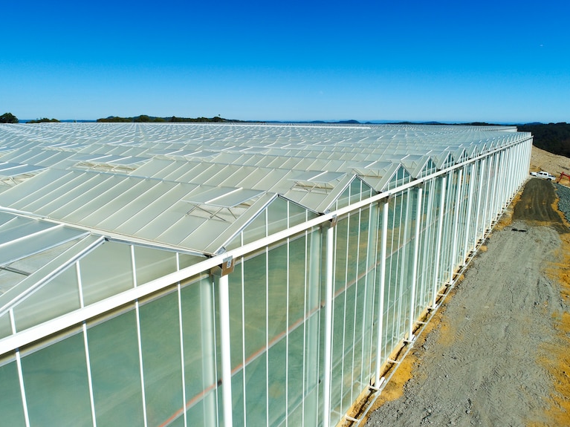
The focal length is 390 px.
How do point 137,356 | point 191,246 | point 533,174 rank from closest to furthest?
point 137,356 → point 191,246 → point 533,174

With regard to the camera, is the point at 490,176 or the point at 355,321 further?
the point at 490,176

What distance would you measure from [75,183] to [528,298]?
982 inches

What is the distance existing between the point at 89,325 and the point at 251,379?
4.64 meters

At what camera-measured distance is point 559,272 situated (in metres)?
27.1

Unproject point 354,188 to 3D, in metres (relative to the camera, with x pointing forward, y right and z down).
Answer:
(12.77, 2.30, -0.84)

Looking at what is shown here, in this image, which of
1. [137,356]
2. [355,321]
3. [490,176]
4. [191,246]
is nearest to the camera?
[137,356]

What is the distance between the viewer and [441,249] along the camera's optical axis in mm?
24012

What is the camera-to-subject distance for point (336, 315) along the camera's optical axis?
12.8 meters

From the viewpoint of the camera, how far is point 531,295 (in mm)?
23639

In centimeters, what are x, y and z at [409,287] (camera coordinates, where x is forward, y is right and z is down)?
(1966, 637, 377)

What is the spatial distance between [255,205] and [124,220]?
11.6 ft

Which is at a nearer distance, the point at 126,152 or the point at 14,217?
the point at 14,217

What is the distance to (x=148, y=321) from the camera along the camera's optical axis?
22.5 feet

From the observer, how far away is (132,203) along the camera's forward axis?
10453 millimetres

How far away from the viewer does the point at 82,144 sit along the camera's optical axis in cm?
2820

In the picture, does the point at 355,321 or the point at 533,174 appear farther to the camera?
the point at 533,174

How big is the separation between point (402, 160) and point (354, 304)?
8212 millimetres

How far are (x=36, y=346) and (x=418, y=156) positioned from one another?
59.3 feet

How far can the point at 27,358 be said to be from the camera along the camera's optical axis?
5234 millimetres

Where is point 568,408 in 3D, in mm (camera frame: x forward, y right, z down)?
(14602, 10861, 7467)

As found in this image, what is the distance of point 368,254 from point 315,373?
15.6ft

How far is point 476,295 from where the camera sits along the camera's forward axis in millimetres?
24099
